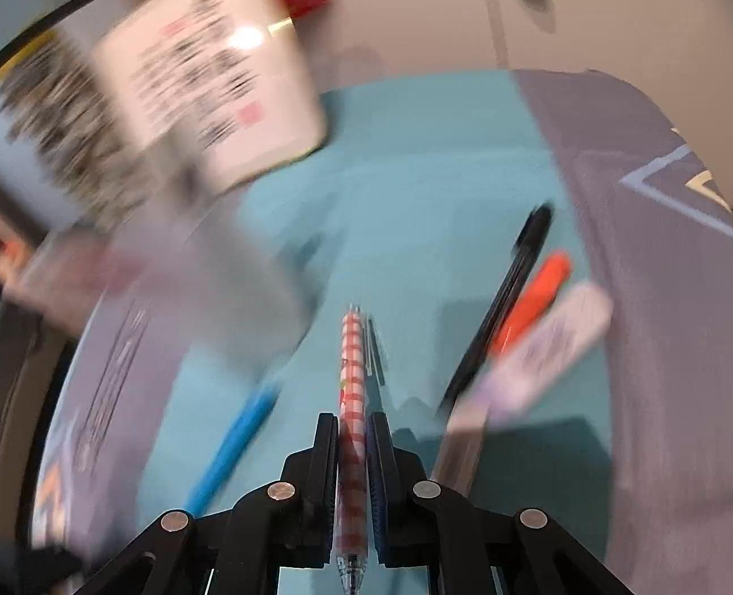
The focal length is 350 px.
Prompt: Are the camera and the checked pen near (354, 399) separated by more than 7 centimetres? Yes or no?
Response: Yes.

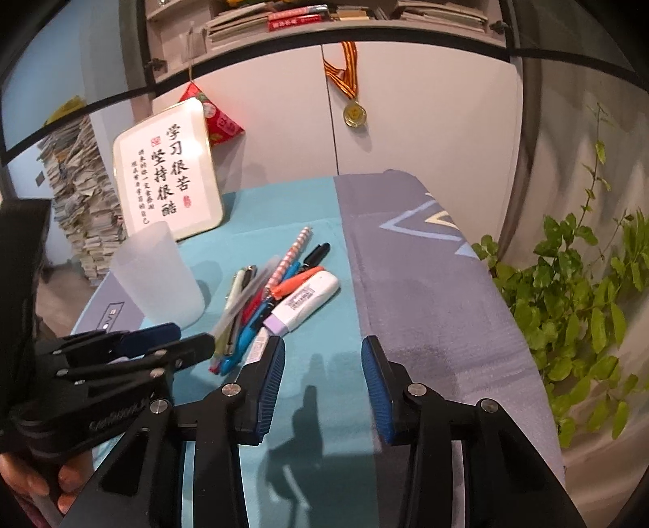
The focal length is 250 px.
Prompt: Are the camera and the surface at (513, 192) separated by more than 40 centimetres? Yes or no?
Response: Yes.

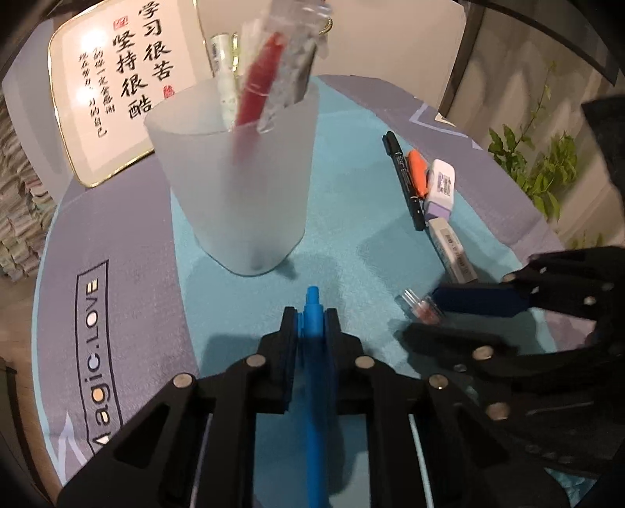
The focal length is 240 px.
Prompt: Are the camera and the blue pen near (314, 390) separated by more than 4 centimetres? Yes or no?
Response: Yes.

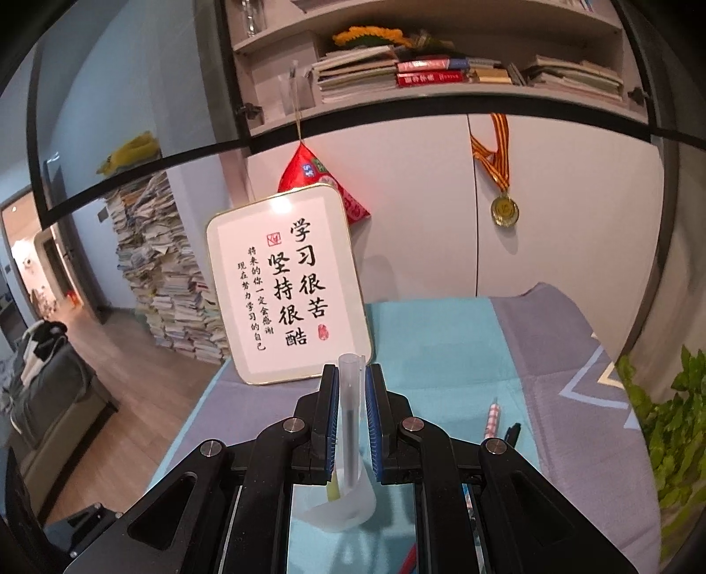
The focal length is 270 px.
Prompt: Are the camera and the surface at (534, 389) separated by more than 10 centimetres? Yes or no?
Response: Yes.

